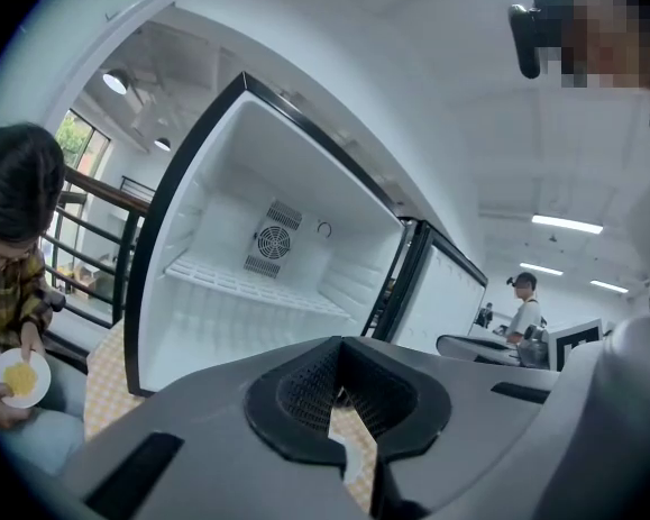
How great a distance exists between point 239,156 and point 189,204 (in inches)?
7.28

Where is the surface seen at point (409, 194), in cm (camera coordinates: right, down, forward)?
(101.8, -79.3, 183.6)

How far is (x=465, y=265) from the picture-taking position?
1.286 feet

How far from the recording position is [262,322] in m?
0.447

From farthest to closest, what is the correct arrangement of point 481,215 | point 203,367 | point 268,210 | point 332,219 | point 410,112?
point 481,215
point 410,112
point 332,219
point 268,210
point 203,367

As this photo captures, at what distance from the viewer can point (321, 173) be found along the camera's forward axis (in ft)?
0.865

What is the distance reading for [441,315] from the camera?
381mm

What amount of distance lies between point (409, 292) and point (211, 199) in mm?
457

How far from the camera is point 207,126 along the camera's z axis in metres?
0.134

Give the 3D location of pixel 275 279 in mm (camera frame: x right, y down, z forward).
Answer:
(-132, 51, 445)

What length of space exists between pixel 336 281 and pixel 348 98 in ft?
4.626

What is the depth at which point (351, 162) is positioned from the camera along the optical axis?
0.243m

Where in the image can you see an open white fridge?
(234, 294)

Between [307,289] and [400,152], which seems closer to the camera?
[307,289]

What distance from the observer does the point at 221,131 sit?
14.8 cm

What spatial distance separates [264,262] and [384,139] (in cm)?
150.8

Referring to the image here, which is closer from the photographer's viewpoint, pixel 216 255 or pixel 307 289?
pixel 216 255

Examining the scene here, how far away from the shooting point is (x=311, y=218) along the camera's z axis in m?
0.458
